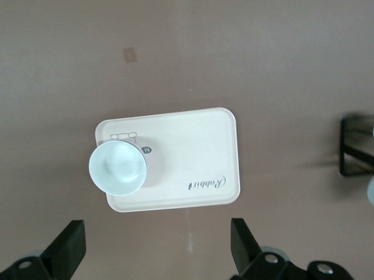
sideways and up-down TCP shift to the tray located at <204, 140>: 74 millimeters to the right, 8 millimeters up
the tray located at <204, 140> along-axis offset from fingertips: 378 millimeters
